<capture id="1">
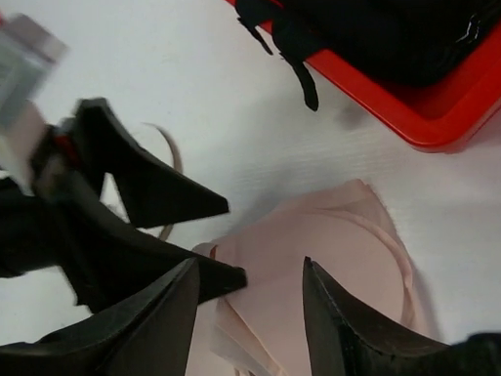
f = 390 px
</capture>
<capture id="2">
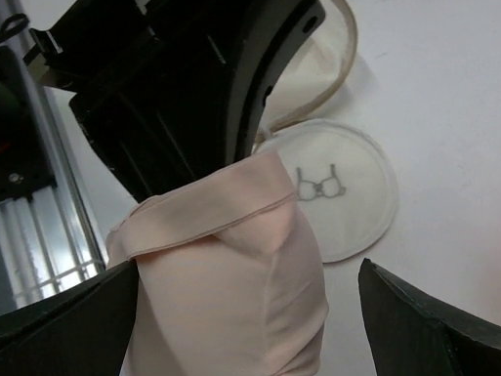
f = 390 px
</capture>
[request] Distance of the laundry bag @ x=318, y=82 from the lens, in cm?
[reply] The laundry bag @ x=318, y=82 sits about 40.3 centimeters away.
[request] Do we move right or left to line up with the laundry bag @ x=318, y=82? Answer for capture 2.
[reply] The answer is right.
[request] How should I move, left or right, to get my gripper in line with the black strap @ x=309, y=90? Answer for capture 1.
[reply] Confirmed: right.
